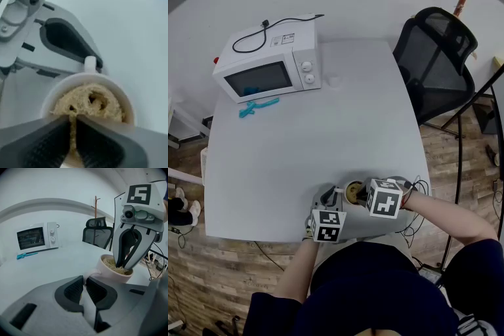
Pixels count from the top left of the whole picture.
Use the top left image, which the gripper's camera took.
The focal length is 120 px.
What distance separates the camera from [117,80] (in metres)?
0.227

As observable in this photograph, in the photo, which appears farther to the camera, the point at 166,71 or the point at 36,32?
the point at 166,71

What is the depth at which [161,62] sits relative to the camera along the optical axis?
23.8cm

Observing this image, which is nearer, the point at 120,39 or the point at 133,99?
the point at 133,99

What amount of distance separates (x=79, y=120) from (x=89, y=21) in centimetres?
28.6

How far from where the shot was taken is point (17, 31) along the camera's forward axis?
0.318 ft

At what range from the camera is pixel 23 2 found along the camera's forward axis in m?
0.089

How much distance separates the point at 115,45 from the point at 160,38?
0.123 m

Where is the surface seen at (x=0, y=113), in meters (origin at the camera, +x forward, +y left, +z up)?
(0.206, 0.156, -0.063)

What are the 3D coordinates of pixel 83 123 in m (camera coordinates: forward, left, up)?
(0.103, 0.000, -0.033)

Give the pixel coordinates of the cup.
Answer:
(124, 96)

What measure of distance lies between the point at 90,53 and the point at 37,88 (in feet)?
0.439

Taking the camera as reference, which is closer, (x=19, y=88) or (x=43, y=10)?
(x=43, y=10)

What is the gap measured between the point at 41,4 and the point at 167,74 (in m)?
0.257

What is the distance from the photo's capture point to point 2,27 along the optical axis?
0.281 ft

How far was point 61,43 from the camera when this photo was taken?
0.159 meters

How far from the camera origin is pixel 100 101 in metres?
0.127

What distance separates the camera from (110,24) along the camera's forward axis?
297 millimetres
